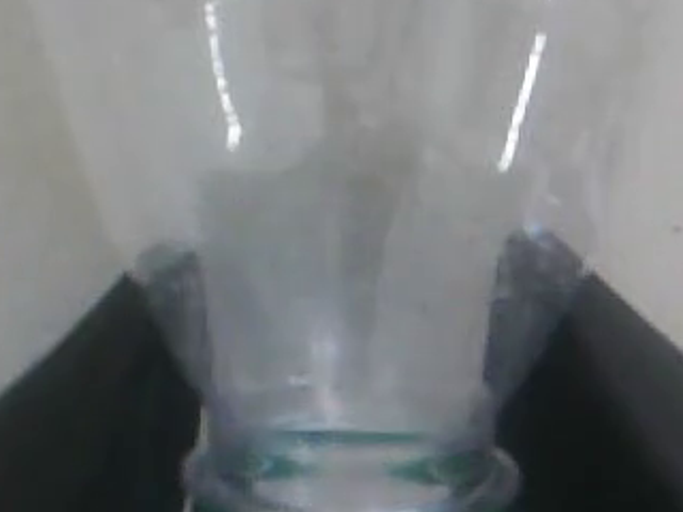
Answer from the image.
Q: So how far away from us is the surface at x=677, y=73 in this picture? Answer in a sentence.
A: From the lens, the surface at x=677, y=73 is about 138 mm away.
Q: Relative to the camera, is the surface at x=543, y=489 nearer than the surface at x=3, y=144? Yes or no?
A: Yes
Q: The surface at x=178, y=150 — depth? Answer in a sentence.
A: Relative to the camera, the surface at x=178, y=150 sits at a depth of 140 mm.
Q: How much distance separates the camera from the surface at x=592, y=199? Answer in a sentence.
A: In this image, the depth of the surface at x=592, y=199 is roughly 140 mm.
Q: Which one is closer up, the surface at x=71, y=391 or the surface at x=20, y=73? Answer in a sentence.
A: When the surface at x=71, y=391 and the surface at x=20, y=73 are compared by distance to the camera, the closer is the surface at x=71, y=391.
